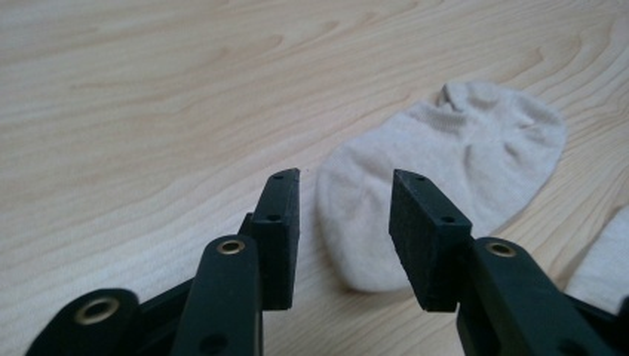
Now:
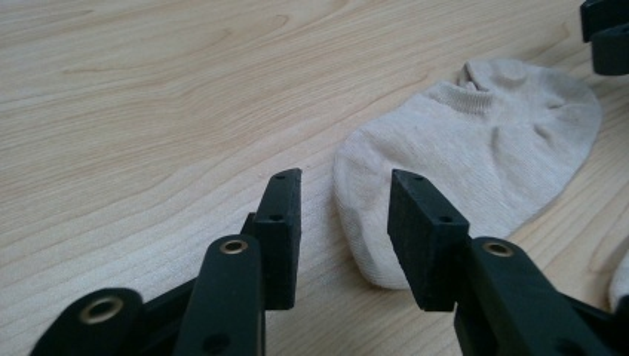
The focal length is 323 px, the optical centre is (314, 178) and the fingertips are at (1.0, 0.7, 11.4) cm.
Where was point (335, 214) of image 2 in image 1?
[318, 223]
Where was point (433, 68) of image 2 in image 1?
[415, 89]
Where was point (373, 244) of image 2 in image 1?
[351, 250]
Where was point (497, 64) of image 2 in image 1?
[473, 86]
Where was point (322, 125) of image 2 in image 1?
[310, 140]
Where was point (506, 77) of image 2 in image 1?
[481, 99]
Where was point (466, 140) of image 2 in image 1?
[441, 156]
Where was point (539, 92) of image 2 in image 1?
[510, 113]
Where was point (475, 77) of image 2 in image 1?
[452, 98]
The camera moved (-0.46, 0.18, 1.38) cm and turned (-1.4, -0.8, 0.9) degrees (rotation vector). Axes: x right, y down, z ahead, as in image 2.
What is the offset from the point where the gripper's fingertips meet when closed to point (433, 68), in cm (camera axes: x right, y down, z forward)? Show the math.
Same point in image 1: (415, 89)
Lens distortion: small
Corrected for the turn = (415, 89) rotated by (1.4, 0.8, -0.9) degrees = (419, 78)
Disparity in x = 419 - 433 = -14 px
Pixels from centre = 419 - 314 = 105 px
Depth = (focal length * move right - pixels from centre * move ahead) / disparity = (323 * (-0.46) - 105 * 1.38) / (-14) = (-148.58 - 144.9) / (-14) = -293.48 / (-14) = 21.0 cm
Right of the camera = (x - centre x) * depth / focal length = (433 - 314) * 21.0 / 323 = 7.7 cm
Down from the camera = (y - centre y) * depth / focal length = (68 - 178) * 21.0 / 323 = -7.2 cm
Offset = (right, down, depth) - fingertips = (7.7, -7.2, 21.0) - (1.0, 0.7, 11.4) = (6.7, -7.9, 9.6) cm
Between the fingers? no
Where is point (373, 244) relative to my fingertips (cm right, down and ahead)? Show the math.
Same point in image 1: (351, 250)
Lens distortion: small
Corrected for the turn = (351, 250) rotated by (1.4, 0.8, -0.9) degrees = (356, 241)
Disparity in x = 356 - 373 = -17 px
Pixels from centre = 356 - 314 = 42 px
Depth = (focal length * move right - pixels from centre * move ahead) / disparity = (323 * (-0.46) - 42 * 1.38) / (-17) = (-148.58 - 57.96) / (-17) = -206.54 / (-17) = 12.1 cm
Right of the camera = (x - centre x) * depth / focal length = (373 - 314) * 12.1 / 323 = 2.2 cm
Down from the camera = (y - centre y) * depth / focal length = (244 - 178) * 12.1 / 323 = 2.5 cm
Offset = (right, down, depth) - fingertips = (2.2, 2.5, 12.1) - (1.0, 0.7, 11.4) = (1.2, 1.8, 0.7) cm
Between the fingers? no
